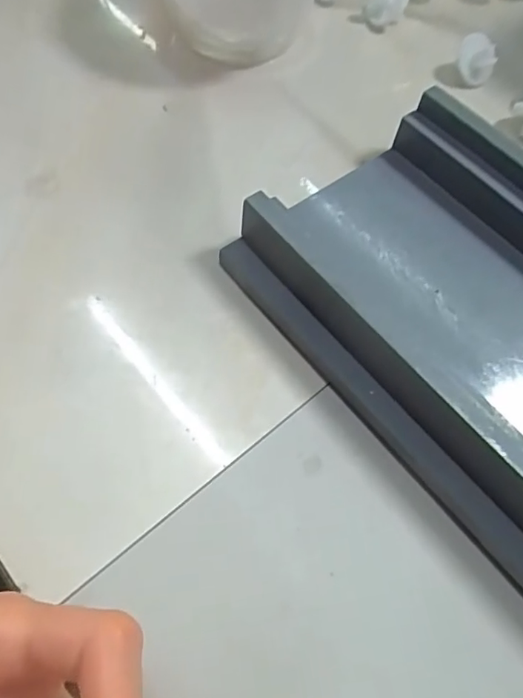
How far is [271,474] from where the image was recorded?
21.5 cm

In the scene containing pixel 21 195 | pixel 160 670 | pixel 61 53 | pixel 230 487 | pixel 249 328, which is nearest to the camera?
pixel 160 670

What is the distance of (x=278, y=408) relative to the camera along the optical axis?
0.745 feet

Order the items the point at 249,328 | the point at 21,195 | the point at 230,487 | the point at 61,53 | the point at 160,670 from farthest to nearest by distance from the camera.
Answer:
the point at 61,53, the point at 21,195, the point at 249,328, the point at 230,487, the point at 160,670

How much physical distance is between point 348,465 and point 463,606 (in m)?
0.064

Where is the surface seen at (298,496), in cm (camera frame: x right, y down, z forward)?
(1.4, 5.8, 21.2)

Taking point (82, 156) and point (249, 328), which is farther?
point (82, 156)

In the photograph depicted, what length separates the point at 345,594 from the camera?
7.80 inches

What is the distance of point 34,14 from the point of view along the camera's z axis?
1.082 feet

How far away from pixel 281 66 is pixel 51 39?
14.1 cm

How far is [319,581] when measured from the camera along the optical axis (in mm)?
200

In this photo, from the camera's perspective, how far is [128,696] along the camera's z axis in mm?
132

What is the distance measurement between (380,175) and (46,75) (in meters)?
0.197

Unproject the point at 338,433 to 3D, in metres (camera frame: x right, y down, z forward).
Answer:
(0.032, 0.035, 0.225)

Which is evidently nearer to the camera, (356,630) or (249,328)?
(356,630)

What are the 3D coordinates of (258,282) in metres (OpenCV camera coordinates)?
(-0.001, -0.030, 0.245)

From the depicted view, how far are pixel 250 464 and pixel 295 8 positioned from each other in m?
0.246

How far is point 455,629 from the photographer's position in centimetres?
19.1

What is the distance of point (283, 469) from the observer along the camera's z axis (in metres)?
0.216

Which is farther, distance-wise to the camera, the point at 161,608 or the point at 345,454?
the point at 345,454

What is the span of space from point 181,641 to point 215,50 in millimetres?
304

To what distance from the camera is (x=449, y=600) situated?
0.196m

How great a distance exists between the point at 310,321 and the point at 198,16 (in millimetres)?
187
